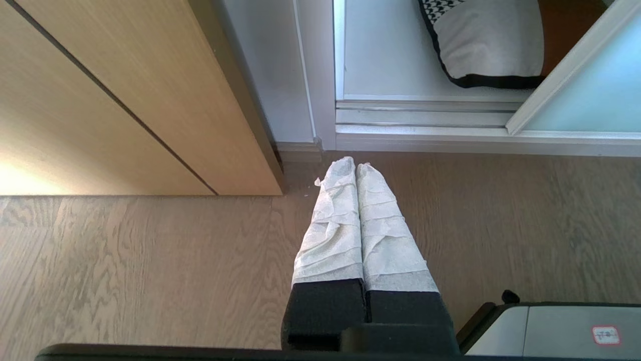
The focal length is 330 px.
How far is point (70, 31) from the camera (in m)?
0.32
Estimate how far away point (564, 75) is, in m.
0.57
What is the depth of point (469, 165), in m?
0.80
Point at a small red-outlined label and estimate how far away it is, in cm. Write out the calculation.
Pixel: (606, 336)
Endpoints: (593, 335), (619, 335)
Apparent size = 619 − 593 = 26 px
Actual size ≈ 3.2 cm
Depth = focal length × actual size ÷ apparent size = 330 × 3.2 ÷ 26 = 40.6 cm
